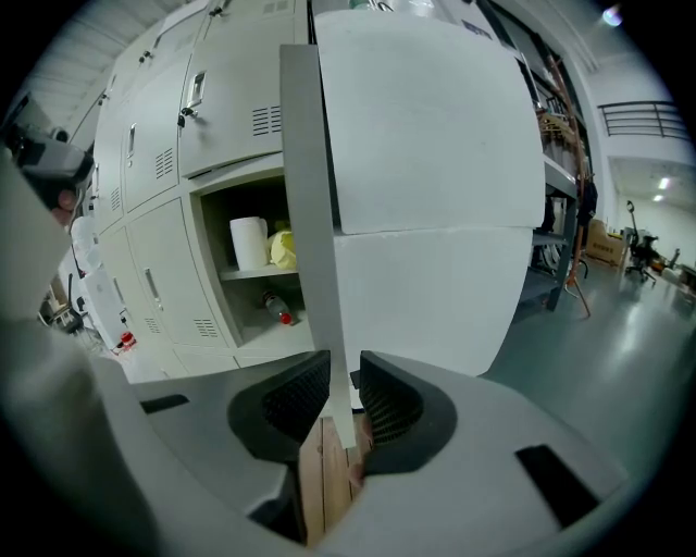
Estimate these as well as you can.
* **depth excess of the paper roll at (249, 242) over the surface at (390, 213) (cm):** 12
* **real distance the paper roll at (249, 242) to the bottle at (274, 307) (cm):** 24
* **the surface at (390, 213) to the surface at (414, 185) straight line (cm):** 6
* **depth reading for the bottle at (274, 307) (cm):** 52
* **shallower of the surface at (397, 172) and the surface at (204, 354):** surface at (397, 172)
